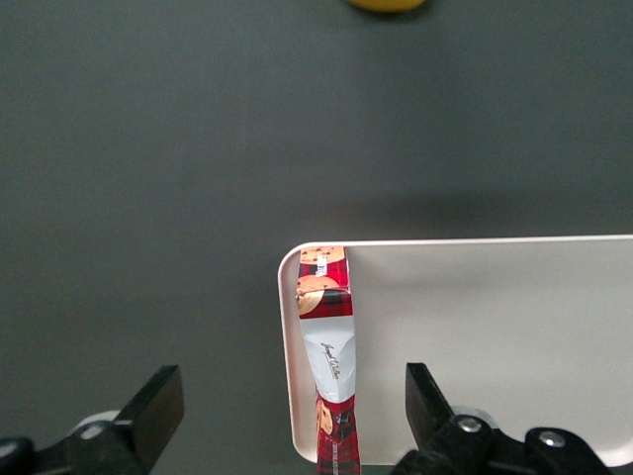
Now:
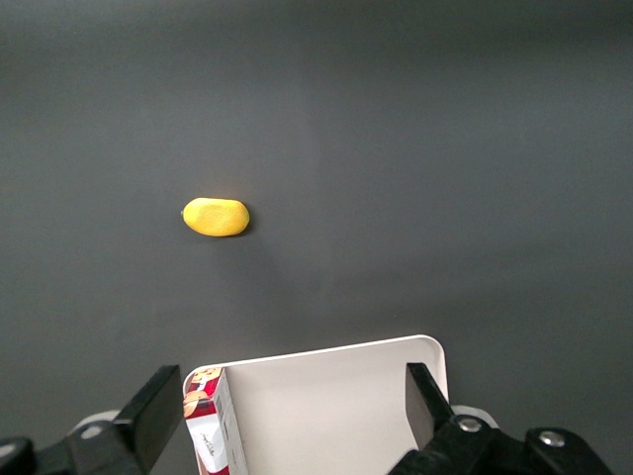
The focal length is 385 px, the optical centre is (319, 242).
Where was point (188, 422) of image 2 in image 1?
[303, 323]
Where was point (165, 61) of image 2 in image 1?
out of view
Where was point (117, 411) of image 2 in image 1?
[170, 296]
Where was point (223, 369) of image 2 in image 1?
[344, 250]
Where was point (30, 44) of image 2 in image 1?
out of view
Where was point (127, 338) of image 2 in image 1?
[190, 185]
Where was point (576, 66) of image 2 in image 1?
out of view
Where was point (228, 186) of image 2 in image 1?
out of view
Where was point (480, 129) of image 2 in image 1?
out of view
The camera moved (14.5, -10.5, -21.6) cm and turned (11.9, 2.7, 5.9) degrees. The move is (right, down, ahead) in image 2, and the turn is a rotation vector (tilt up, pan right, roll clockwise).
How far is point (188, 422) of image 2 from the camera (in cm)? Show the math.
In image 1: (303, 323)
Lens distortion: small
Corrected for the turn = (303, 323) rotated by (-11.9, -2.7, -5.9) degrees = (296, 414)
Disparity in x = 296 - 188 = 108 px
Pixels from centre = 296 - 319 = -23 px
Depth = (focal length * move right - pixels from centre * move ahead) / disparity = (385 * 14.5 - (-23) * (-21.6)) / 108 = (5582.5 - 496.8) / 108 = 5085.7 / 108 = 47.1 cm
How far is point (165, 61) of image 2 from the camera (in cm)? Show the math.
In image 1: out of view, so can't triangulate
Depth ~ 49.9 cm
